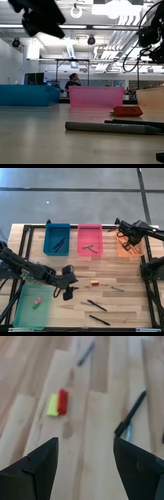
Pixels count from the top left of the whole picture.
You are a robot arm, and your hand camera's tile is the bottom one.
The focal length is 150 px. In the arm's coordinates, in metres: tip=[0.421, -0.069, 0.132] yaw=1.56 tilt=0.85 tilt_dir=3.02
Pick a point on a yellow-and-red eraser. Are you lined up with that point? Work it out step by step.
Yellow-and-red eraser: at (54, 402)
Going straight down, the gripper lands at: (71, 473)
Gap right in the image ≈ -0.034 m
Gap up in the image ≈ 0.129 m
Image right, in the arm's axes = (cos(yaw), sin(yaw)) = (cos(1.56), sin(1.56)) = (0.011, 1.000)
Image up, in the arm's axes = (-sin(yaw), cos(yaw)) = (-1.000, 0.011)
Move = gap right · image right + gap up · image up = -0.034 · (0.011, 1.000) + 0.129 · (-1.000, 0.011) = (-0.129, -0.033) m
New position = tip + move = (0.421, -0.069) + (-0.129, -0.033) = (0.292, -0.102) m
Length of the move = √((-0.129)² + (-0.033)²) = 0.133 m
Lined up (within 0.02 m)? 0.133 ≥ 0.02, so no
